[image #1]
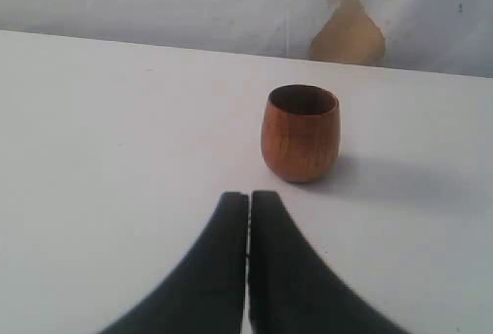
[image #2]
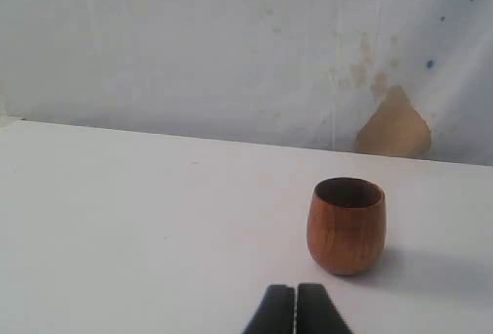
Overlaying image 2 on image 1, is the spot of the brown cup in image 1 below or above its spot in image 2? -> above
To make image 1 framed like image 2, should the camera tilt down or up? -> up
